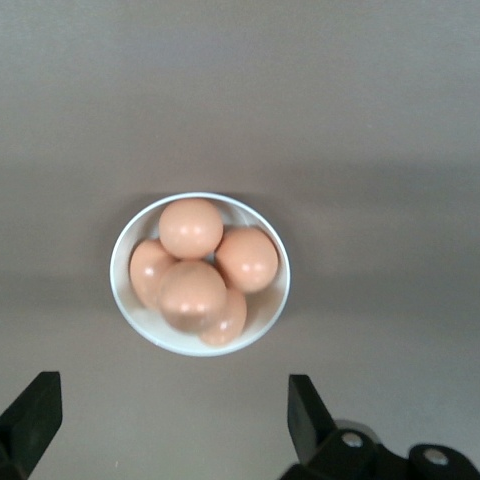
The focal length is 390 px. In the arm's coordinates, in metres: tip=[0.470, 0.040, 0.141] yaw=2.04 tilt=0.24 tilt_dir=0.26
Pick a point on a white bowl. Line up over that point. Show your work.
White bowl: pixel (266, 304)
Going straight down, the gripper lands at: (190, 299)
Gap right in the image ≈ 0.051 m
Gap up in the image ≈ -0.024 m
Image right, in the arm's axes = (cos(yaw), sin(yaw)) = (cos(2.04), sin(2.04)) = (-0.452, 0.892)
Image up, in the arm's axes = (-sin(yaw), cos(yaw)) = (-0.892, -0.452)
Move = gap right × image right + gap up × image up = 0.051 × (-0.452, 0.892) + (-0.024) × (-0.892, -0.452) = (-0.002, 0.056) m
Goal = tip + move = (0.470, 0.040) + (-0.002, 0.056) = (0.468, 0.096) m
Length of the move = √((-0.002)² + 0.056²) = 0.056 m
Lined up before moving (within 0.02 m)? 0.056 ≥ 0.02, so no
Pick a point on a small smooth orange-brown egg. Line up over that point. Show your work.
Small smooth orange-brown egg: pixel (246, 257)
Going straight down, the gripper lands at: (190, 299)
Gap right in the image ≈ 0.035 m
Gap up in the image ≈ 0.017 m
Image right, in the arm's axes = (cos(yaw), sin(yaw)) = (cos(2.04), sin(2.04)) = (-0.452, 0.892)
Image up, in the arm's axes = (-sin(yaw), cos(yaw)) = (-0.892, -0.452)
Move = gap right × image right + gap up × image up = 0.035 × (-0.452, 0.892) + 0.017 × (-0.892, -0.452) = (-0.031, 0.024) m
Goal = tip + move = (0.470, 0.040) + (-0.031, 0.024) = (0.439, 0.064) m
Length of the move = √((-0.031)² + 0.024²) = 0.039 m
Lined up before moving (within 0.02 m)? 0.039 ≥ 0.02, so no
